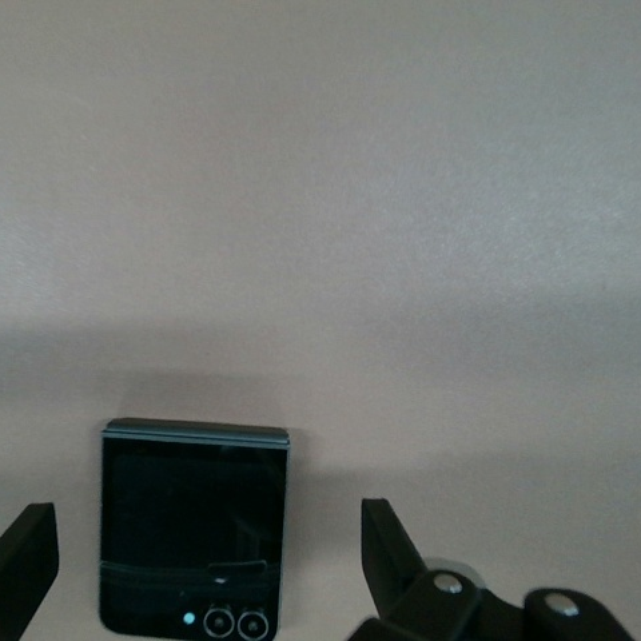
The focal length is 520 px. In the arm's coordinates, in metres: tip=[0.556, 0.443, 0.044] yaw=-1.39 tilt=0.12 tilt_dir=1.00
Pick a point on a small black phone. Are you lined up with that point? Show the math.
Small black phone: pixel (191, 490)
Spot straight below the gripper: (219, 482)
Gap right in the picture ~ -0.011 m
Gap up in the picture ~ -0.003 m
Picture right, in the arm's axes = (cos(yaw), sin(yaw)) = (cos(-1.39), sin(-1.39)) = (0.180, -0.984)
Picture up, in the arm's axes = (-sin(yaw), cos(yaw)) = (0.984, 0.180)
Move = gap right * picture right + gap up * picture up = -0.011 * (0.180, -0.984) + (-0.003) * (0.984, 0.180) = (-0.005, 0.010) m
Goal = tip + move = (0.556, 0.443) + (-0.005, 0.010) = (0.551, 0.453) m
Distance to move = sqrt((-0.005)**2 + 0.010**2) = 0.011 m
Lined up (within 0.02 m)? 0.011 < 0.02, so yes
